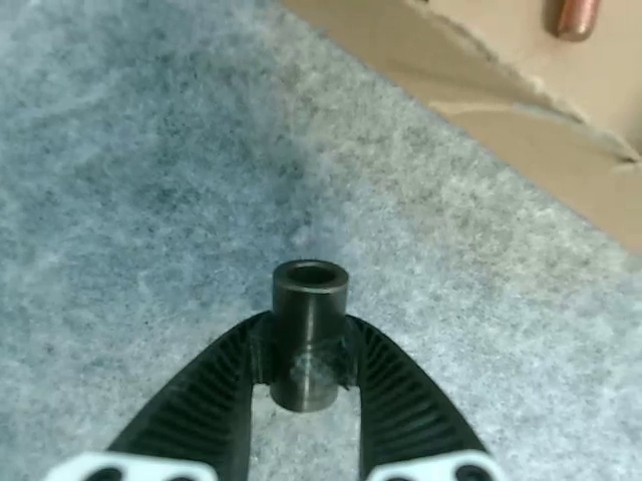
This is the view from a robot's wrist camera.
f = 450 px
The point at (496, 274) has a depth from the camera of 5.7 inches.
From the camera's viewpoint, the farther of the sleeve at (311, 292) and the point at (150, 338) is the point at (150, 338).
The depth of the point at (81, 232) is 5.5 inches.
